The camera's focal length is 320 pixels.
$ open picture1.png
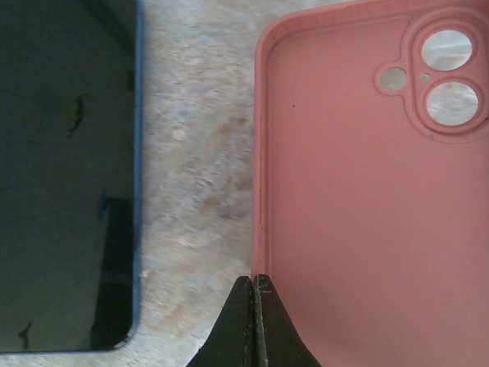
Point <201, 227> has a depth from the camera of 13.5 cm.
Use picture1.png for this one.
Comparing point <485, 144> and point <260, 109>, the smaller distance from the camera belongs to point <485, 144>.
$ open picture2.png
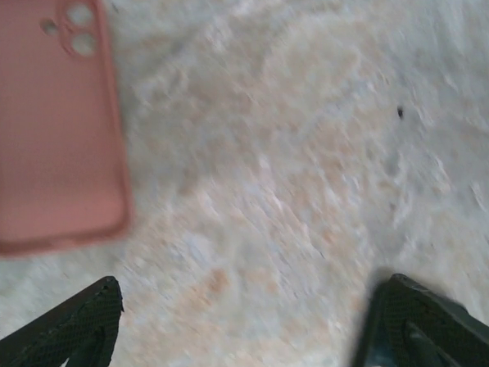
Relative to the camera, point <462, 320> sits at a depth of 6.5 cm.
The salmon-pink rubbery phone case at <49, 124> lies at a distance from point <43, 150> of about 1.5 cm.
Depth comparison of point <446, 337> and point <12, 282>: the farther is point <12, 282>.
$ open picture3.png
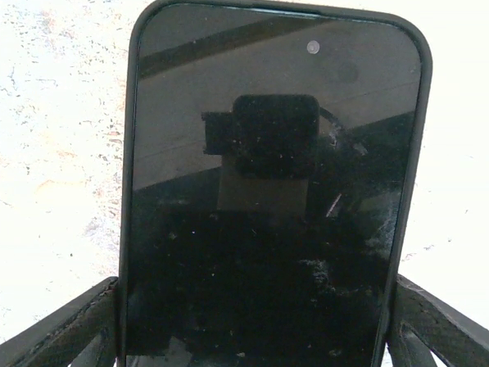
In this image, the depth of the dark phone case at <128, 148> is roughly 8.5 cm.
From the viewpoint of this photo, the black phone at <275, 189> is 8.6 cm away.
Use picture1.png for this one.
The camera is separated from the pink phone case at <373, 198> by 8.9 cm.
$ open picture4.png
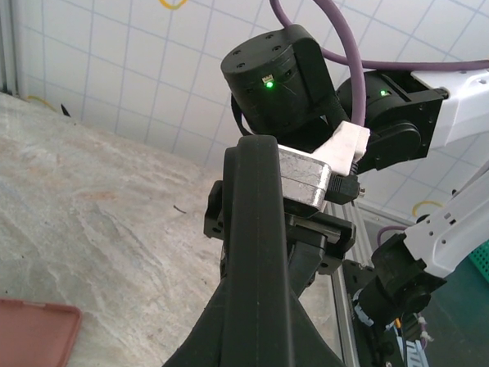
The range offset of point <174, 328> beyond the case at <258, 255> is 33.5 cm.
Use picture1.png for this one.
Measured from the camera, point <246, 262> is 13.6 cm away.
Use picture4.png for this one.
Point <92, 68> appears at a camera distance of 65.8 cm.
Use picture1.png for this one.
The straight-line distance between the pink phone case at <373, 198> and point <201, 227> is 7.2 cm.
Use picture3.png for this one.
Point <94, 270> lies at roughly 9.8 cm from the camera.
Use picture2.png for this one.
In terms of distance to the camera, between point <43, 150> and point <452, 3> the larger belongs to point <452, 3>.
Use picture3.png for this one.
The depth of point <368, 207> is 8.6 cm.
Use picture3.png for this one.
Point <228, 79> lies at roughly 8.2 cm from the camera.
